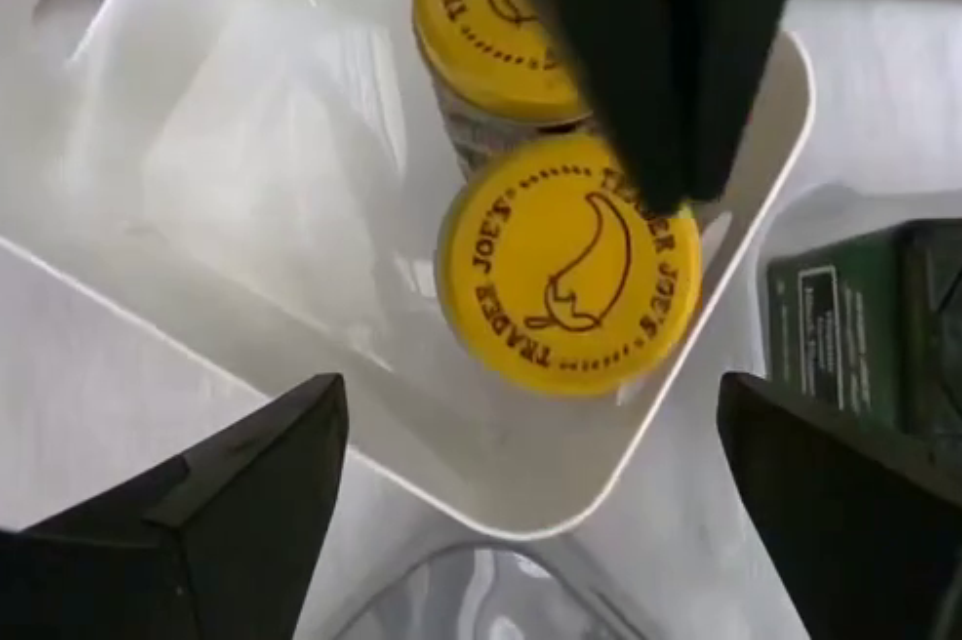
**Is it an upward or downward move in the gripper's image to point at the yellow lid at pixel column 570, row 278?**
up

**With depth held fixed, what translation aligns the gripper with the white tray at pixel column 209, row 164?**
11.1 cm to the left, then 1.7 cm up

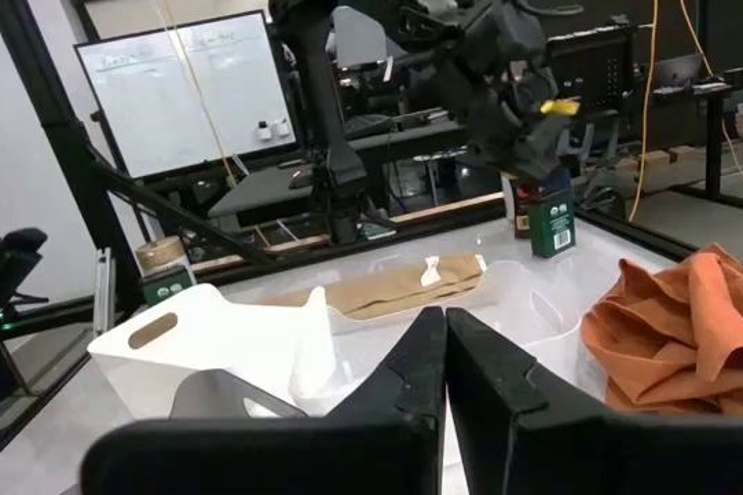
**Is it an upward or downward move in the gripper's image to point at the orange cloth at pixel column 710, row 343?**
down

